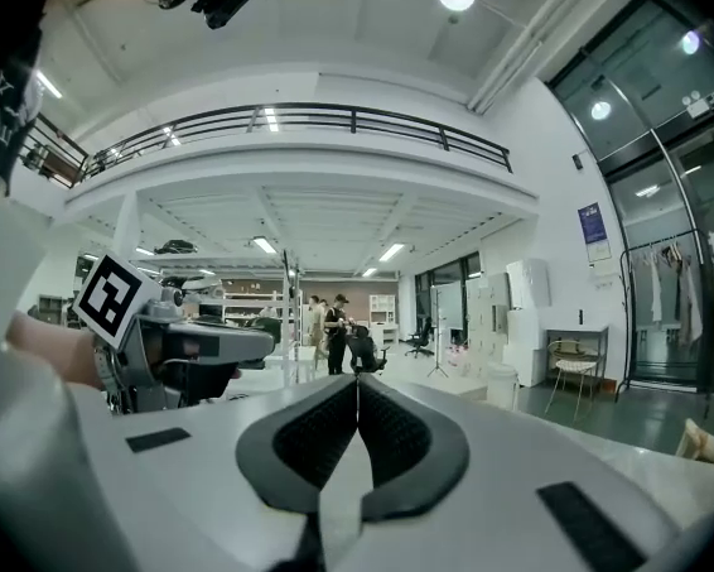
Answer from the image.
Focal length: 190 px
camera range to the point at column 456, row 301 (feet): 14.2
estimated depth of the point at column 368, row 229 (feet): 11.4
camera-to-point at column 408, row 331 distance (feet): 17.7
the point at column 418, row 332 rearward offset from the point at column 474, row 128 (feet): 8.8
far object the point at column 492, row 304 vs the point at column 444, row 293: point at column 444, row 293
